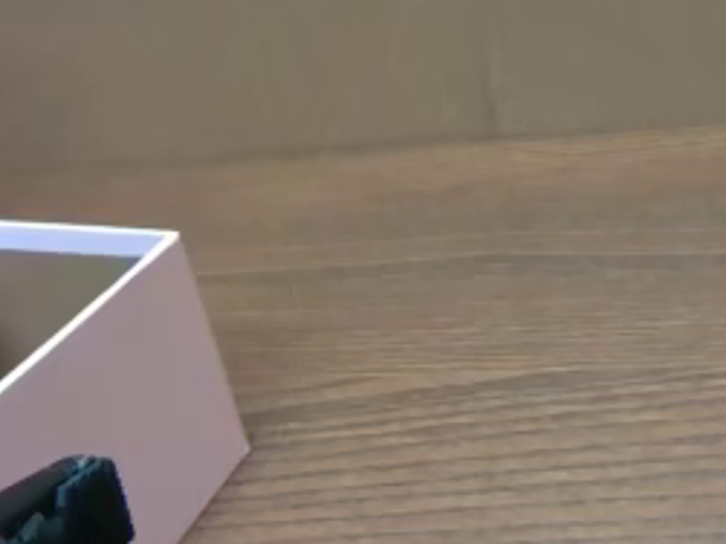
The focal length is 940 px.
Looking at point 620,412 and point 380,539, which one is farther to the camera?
point 620,412

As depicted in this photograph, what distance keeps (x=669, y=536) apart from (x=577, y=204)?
25.3 cm

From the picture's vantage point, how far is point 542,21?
58.1 centimetres

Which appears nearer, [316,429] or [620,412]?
[620,412]

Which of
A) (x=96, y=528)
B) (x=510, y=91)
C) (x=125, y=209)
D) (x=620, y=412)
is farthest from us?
(x=125, y=209)

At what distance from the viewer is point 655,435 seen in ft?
1.20

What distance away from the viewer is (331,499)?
0.38 m

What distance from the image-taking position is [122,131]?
70.2 centimetres

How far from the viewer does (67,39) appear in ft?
2.21

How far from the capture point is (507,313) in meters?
0.46

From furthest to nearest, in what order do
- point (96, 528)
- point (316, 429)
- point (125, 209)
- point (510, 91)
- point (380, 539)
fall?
point (125, 209), point (510, 91), point (316, 429), point (380, 539), point (96, 528)

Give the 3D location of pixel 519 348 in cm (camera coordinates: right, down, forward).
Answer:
(7.3, 3.5, 43.3)

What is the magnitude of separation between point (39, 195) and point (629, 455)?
1.582 feet

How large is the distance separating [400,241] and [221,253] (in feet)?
0.35

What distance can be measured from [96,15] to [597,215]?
0.36m

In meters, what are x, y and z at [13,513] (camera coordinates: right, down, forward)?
(-0.028, 0.020, 0.089)

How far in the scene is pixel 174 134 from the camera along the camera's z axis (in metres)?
0.69

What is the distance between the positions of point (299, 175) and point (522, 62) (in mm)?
168

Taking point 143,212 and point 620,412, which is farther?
point 143,212

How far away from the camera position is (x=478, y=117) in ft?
2.06

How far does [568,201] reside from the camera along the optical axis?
1.785 ft

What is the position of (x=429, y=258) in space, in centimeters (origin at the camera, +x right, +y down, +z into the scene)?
(3.8, -0.7, 52.0)

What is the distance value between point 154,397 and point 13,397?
0.06 metres
